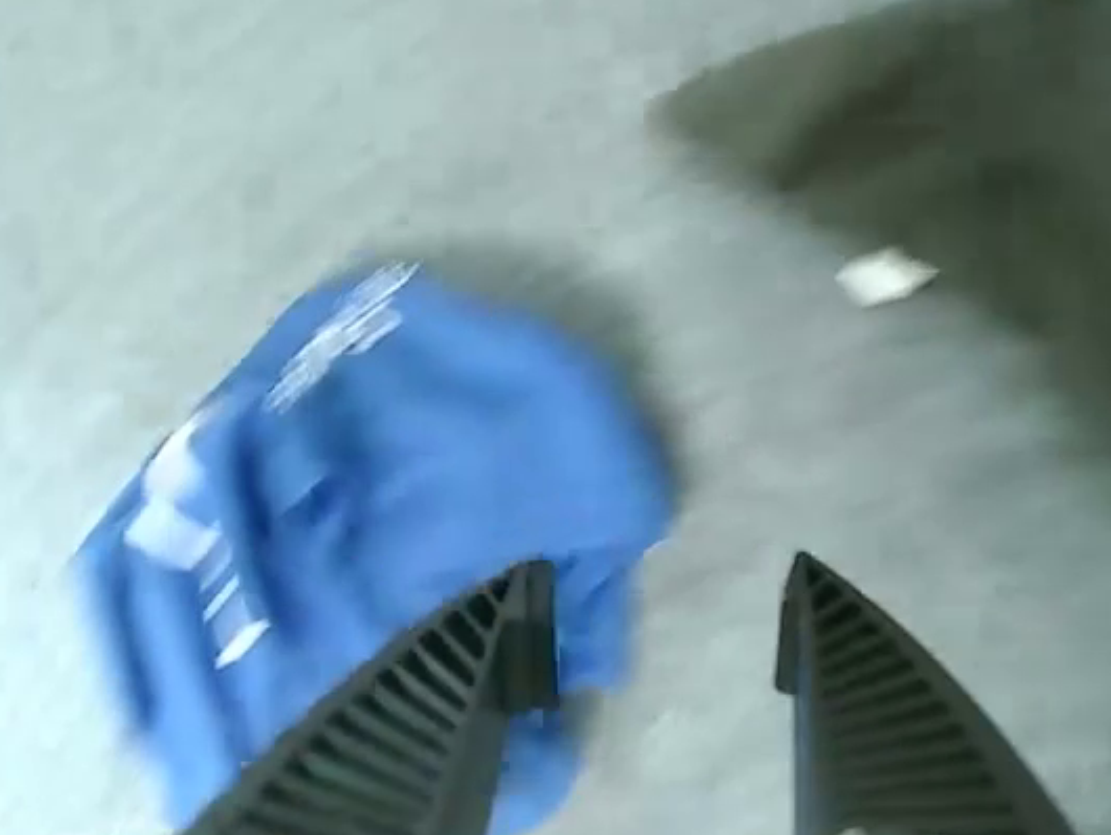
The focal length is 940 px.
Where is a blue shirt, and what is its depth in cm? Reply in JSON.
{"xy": [361, 491], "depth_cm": 24.9}
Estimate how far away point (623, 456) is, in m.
0.248
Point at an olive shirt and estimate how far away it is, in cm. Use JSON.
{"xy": [1051, 156], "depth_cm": 26.0}
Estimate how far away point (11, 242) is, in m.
0.334
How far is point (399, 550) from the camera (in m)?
0.251
